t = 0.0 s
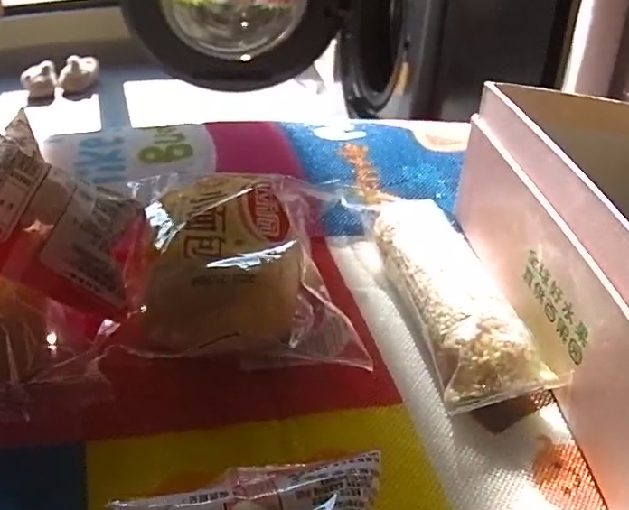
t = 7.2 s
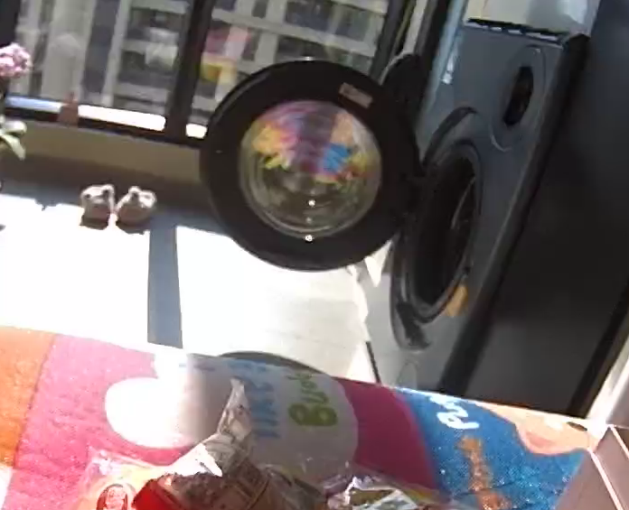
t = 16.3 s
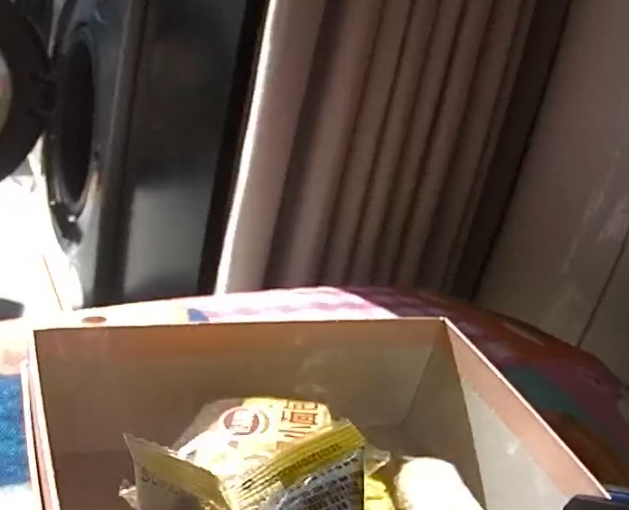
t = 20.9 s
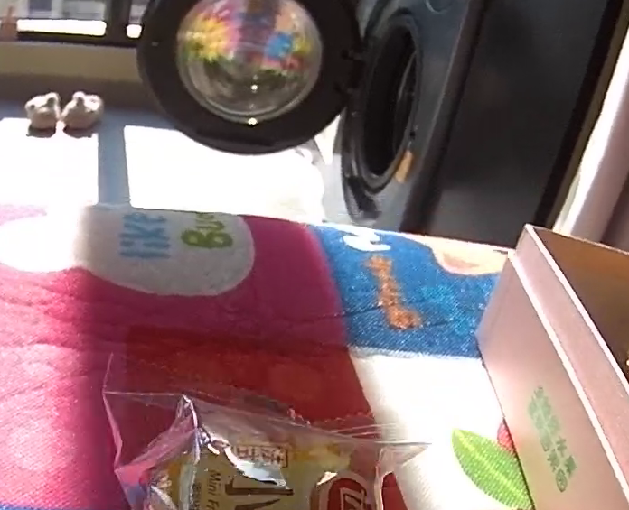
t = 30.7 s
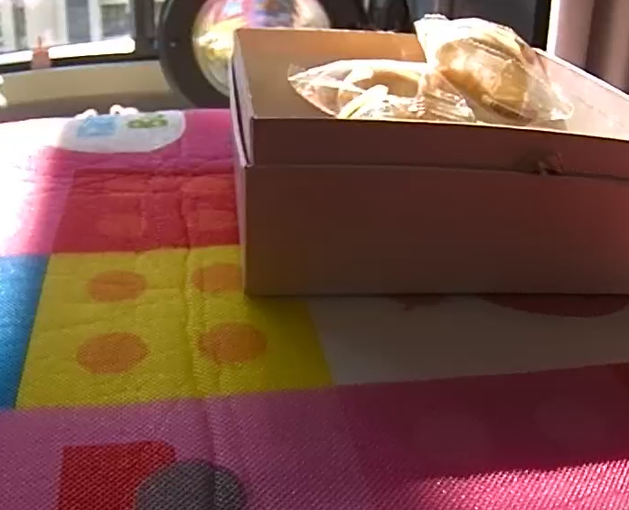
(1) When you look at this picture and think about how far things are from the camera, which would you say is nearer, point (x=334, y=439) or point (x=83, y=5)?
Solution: Of point (x=83, y=5) and point (x=334, y=439), the one nearer the lens is point (x=334, y=439).
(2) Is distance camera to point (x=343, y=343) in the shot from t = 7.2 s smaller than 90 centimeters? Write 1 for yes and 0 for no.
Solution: 0
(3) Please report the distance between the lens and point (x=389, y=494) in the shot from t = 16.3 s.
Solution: The estimated depth of point (x=389, y=494) in the shot from t = 16.3 s from the camera is 26.5 centimeters.
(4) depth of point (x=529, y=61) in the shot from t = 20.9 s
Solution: The z-distance from the camera to point (x=529, y=61) in the shot from t = 20.9 s is 80.5 centimeters.
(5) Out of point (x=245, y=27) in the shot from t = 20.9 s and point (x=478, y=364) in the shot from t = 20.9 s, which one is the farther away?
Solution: Checking point (x=245, y=27) in the shot from t = 20.9 s against point (x=478, y=364) in the shot from t = 20.9 s, the farther from the camera turns out to be point (x=245, y=27) in the shot from t = 20.9 s.
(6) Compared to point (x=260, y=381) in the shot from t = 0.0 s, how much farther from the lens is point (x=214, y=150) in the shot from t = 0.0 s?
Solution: The depth offset of point (x=214, y=150) in the shot from t = 0.0 s relative to point (x=260, y=381) in the shot from t = 0.0 s is 12.1 centimeters.
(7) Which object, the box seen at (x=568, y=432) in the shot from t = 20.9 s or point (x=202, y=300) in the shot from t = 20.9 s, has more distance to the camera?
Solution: Depth comparison of the box seen at (x=568, y=432) in the shot from t = 20.9 s and point (x=202, y=300) in the shot from t = 20.9 s: the farther is point (x=202, y=300) in the shot from t = 20.9 s.
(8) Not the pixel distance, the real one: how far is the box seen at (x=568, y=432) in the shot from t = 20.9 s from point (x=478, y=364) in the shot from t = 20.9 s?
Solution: The estimated distance from point (x=478, y=364) in the shot from t = 20.9 s to the box seen at (x=568, y=432) in the shot from t = 20.9 s is 8.5 centimeters.
